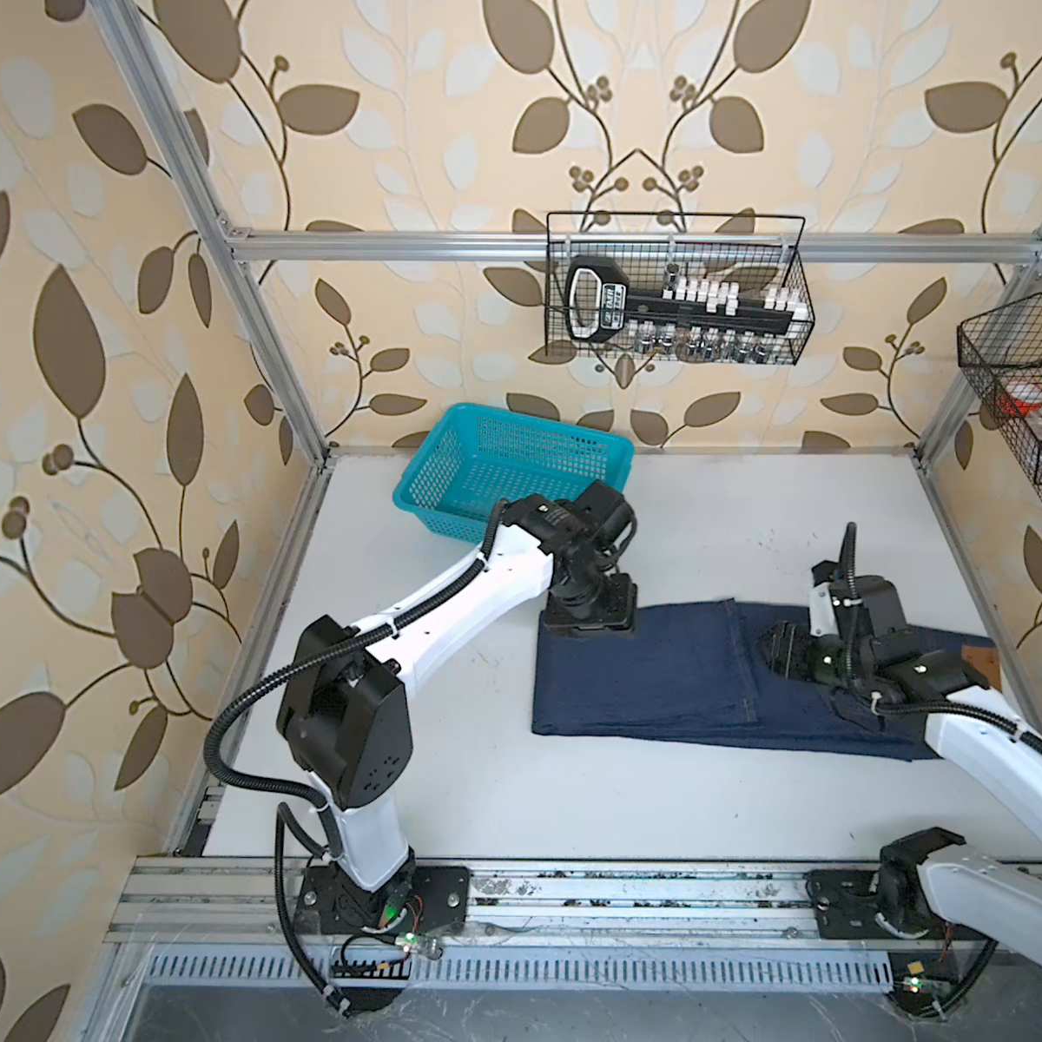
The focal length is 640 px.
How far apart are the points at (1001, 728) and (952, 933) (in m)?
0.374
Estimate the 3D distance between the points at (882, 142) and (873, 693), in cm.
70.5
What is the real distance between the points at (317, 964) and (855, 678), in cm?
67.2
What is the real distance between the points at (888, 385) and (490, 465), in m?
0.741
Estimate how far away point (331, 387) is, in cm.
115.5
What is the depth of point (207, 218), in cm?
88.8
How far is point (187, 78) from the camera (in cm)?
79.1
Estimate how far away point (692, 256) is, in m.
0.932
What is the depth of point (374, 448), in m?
1.260
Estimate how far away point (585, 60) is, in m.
0.772
